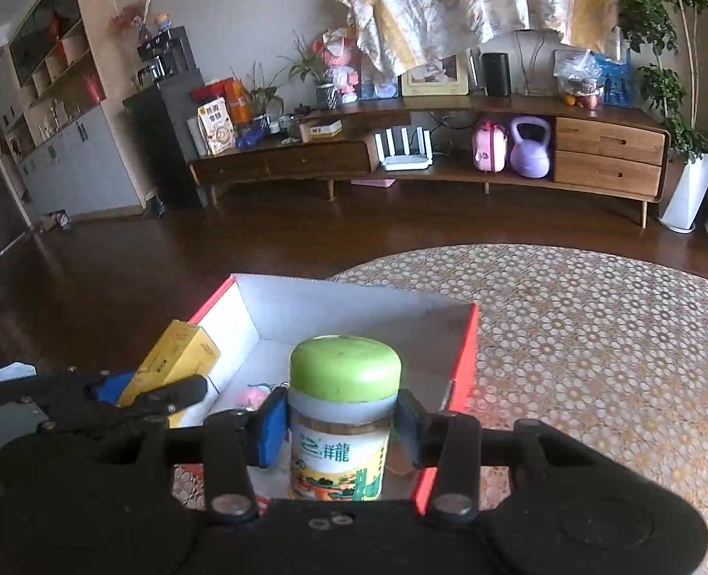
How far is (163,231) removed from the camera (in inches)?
86.90

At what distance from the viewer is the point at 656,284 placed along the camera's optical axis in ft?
1.317

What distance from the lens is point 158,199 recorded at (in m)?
2.410

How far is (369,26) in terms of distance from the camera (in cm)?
143.8

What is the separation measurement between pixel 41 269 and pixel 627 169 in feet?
13.385

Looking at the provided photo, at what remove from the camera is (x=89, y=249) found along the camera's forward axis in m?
2.407

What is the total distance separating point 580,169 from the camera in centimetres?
129.7

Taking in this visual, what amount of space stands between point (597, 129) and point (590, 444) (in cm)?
140.0

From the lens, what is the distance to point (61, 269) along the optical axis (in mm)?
2293

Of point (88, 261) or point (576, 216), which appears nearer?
point (576, 216)

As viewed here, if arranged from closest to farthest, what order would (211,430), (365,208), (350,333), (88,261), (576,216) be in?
1. (211,430)
2. (350,333)
3. (576,216)
4. (365,208)
5. (88,261)

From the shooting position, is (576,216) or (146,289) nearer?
(576,216)

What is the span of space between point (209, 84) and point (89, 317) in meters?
1.527

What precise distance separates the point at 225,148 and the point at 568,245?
189.1 centimetres

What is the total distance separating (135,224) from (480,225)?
241.2 centimetres

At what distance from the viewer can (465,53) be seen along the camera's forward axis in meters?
1.439

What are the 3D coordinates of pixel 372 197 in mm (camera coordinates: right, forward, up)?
(95, 1924, 473)

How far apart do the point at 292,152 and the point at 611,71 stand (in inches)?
63.90

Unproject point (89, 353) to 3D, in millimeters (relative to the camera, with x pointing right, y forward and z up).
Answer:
(-1203, 1382, -286)

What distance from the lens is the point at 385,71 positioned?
156.8 centimetres

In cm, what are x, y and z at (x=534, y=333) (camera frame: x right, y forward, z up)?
(20.5, 38.9, -4.9)

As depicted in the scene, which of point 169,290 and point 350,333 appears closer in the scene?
point 350,333

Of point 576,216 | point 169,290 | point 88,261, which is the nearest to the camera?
point 576,216
